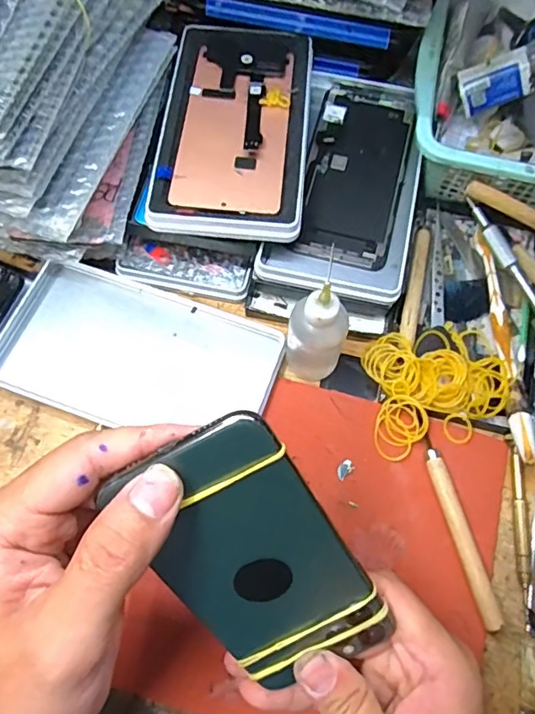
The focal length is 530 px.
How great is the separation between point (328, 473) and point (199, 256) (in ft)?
0.589

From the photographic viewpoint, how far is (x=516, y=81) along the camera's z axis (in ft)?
1.215

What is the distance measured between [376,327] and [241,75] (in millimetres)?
208

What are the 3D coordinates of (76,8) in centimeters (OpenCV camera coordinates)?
(-11.2, -20.4, 31.3)

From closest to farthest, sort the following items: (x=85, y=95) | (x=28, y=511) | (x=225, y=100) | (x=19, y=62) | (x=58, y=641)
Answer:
(x=58, y=641), (x=28, y=511), (x=19, y=62), (x=85, y=95), (x=225, y=100)

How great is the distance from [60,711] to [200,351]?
23.9cm

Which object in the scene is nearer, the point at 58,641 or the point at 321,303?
the point at 58,641

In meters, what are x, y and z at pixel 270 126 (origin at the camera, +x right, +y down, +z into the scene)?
(0.002, -0.160, 0.369)

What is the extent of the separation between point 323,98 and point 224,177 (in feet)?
0.433

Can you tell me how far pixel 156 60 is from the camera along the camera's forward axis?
1.260ft

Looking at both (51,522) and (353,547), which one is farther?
(353,547)

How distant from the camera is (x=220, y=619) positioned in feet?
0.749

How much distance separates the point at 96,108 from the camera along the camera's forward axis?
359 millimetres

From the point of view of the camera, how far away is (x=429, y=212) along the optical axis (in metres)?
0.417

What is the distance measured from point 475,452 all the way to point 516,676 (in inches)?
5.10

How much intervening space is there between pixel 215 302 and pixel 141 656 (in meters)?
0.233

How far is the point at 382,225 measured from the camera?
1.255 feet

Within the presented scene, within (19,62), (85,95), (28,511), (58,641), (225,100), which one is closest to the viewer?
(58,641)

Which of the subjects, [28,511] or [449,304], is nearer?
[28,511]

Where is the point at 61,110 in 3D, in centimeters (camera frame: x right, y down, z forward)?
(-12.7, -15.1, 32.8)

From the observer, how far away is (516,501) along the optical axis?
338 millimetres

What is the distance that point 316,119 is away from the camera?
1.347 feet

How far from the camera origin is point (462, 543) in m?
0.321
